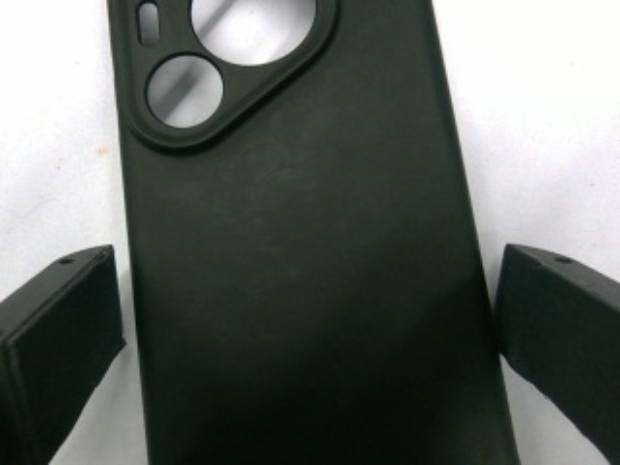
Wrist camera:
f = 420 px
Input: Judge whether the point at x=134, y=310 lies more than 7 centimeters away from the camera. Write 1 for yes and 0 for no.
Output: 1
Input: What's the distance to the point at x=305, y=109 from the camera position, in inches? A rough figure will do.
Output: 4
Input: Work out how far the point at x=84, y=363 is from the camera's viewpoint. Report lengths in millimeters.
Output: 70
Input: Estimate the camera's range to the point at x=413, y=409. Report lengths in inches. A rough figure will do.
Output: 4
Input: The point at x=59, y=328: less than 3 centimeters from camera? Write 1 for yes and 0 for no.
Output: 0
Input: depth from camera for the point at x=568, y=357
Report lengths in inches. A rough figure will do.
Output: 3
